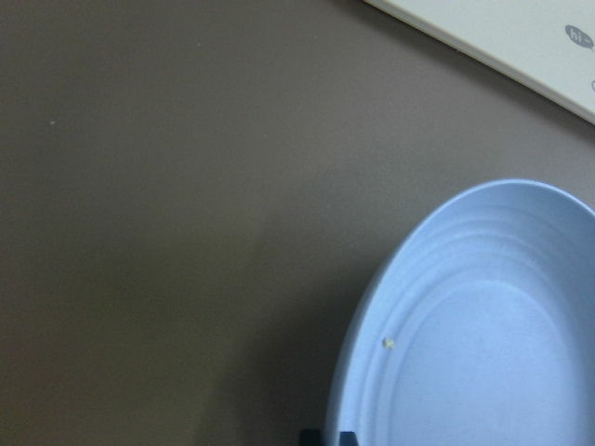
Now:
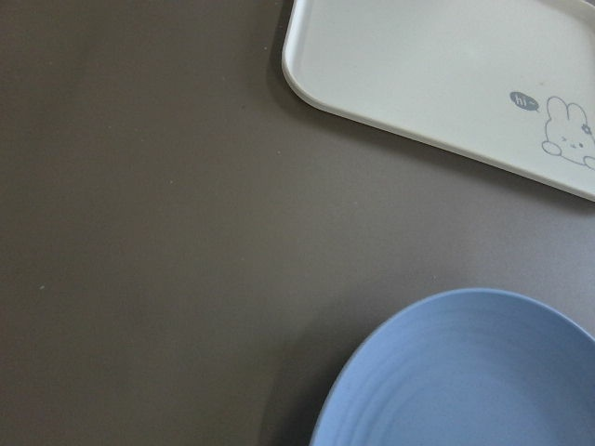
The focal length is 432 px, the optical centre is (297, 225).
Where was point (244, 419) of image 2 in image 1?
[247, 290]
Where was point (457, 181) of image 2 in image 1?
[499, 102]
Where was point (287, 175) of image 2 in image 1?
[322, 61]
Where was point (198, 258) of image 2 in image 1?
[218, 125]
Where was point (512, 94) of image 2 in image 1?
[568, 27]
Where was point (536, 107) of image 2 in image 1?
[591, 45]
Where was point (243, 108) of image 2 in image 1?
out of view
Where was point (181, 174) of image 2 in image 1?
[211, 38]
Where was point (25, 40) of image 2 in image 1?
out of view
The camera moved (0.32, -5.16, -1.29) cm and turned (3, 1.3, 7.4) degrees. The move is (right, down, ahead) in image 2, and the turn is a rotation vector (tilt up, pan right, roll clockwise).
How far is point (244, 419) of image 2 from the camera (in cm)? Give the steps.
In image 1: (247, 290)
Lens distortion: small
Corrected for the turn = (247, 290) rotated by (-3, -1.3, -7.4) degrees = (247, 320)
Shift in y = 320 − 419 = -99 px
Pixels from centre = 320 − 225 = 95 px
Depth = (focal length × move down − pixels from centre × move ahead) ÷ shift = (432 × (-5.16) − 95 × (-1.29)) ÷ (-99) = (-2229.12 − (-122.55)) ÷ (-99) = -2106.57 ÷ (-99) = 21.3 cm
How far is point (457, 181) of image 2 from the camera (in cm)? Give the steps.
In image 1: (499, 102)
Lens distortion: small
Corrected for the turn = (499, 102) rotated by (-3, -1.3, -7.4) degrees = (469, 104)
Shift in y = 104 − 181 = -77 px
Pixels from centre = 104 − 225 = -121 px
Depth = (focal length × move down − pixels from centre × move ahead) ÷ shift = (432 × (-5.16) − (-121) × (-1.29)) ÷ (-77) = (-2229.12 − 156.09) ÷ (-77) = -2385.21 ÷ (-77) = 31.0 cm
